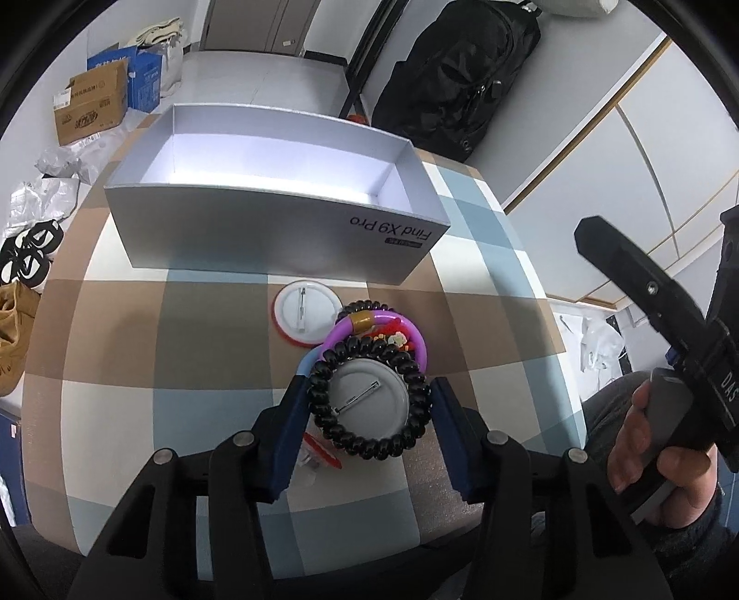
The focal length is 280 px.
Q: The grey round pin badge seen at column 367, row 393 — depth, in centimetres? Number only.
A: 10.5
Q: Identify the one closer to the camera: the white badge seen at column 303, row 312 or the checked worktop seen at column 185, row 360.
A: checked worktop
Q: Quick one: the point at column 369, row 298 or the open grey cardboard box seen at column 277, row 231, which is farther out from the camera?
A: point at column 369, row 298
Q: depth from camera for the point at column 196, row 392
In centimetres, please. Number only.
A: 11.6
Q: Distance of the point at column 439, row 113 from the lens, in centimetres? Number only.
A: 40.0
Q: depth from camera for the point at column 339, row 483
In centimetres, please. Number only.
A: 12.2
